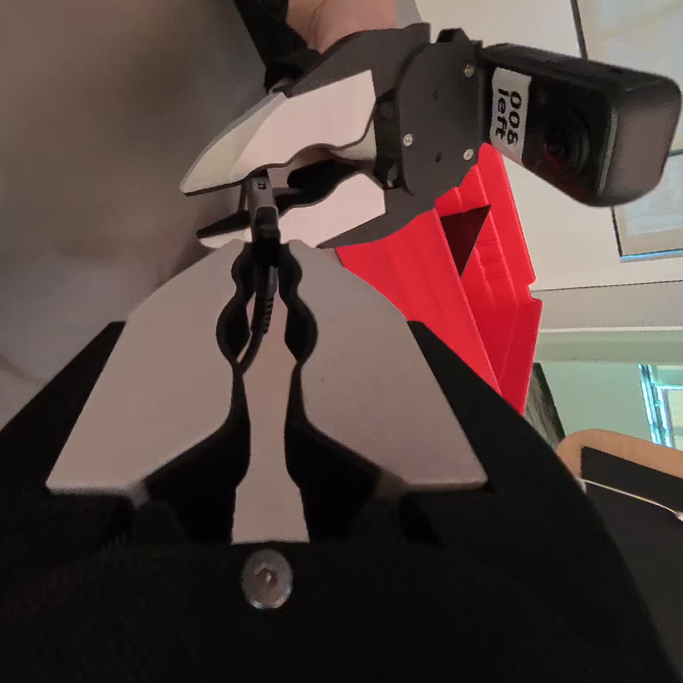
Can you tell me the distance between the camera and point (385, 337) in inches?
3.75

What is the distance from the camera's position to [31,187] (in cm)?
17.7

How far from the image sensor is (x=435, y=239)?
0.325 m

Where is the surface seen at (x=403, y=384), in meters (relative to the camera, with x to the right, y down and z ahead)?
(0.010, 0.007, 0.086)

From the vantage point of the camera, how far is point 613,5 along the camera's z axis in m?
2.214

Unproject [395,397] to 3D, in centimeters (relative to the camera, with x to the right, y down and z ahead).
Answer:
(0.9, 0.9, 8.3)

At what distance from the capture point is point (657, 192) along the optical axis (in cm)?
290.0

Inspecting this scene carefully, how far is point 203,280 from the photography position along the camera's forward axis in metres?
0.105

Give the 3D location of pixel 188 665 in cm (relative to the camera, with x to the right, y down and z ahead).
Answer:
(-1.6, 3.2, 4.8)

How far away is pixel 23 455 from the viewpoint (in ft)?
0.212

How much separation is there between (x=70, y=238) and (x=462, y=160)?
0.202 metres

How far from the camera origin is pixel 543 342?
3.785 m

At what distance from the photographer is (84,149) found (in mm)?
196
